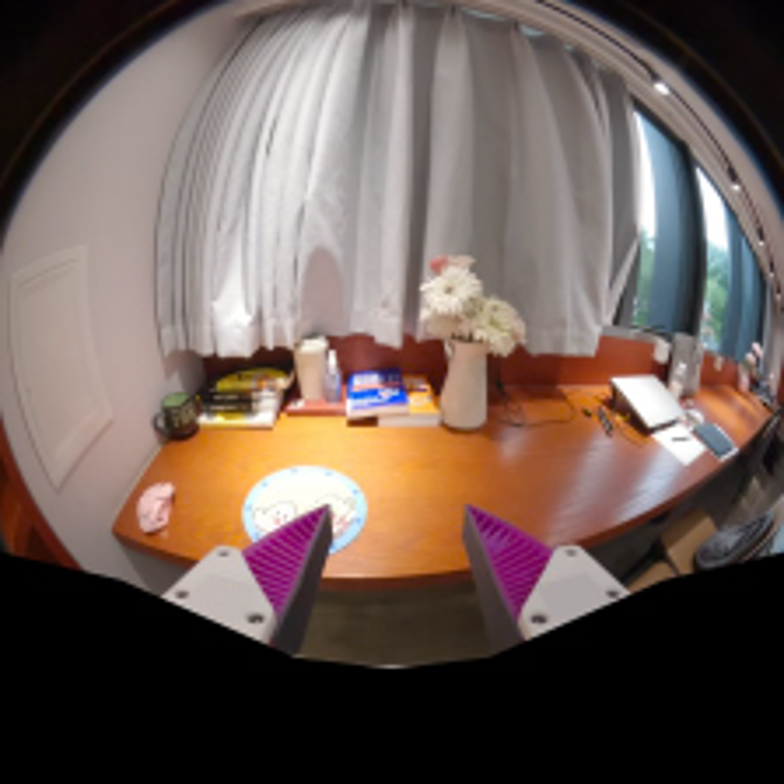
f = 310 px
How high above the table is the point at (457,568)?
It's 0.0 centimetres up.
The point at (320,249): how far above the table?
Its height is 40.5 centimetres.
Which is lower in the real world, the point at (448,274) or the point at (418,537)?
It's the point at (418,537).
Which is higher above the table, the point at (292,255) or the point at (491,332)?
The point at (292,255) is higher.
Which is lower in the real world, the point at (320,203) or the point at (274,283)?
The point at (274,283) is lower.
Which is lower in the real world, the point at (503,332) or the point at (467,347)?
It's the point at (467,347).
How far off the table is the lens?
It's 41.1 centimetres up.
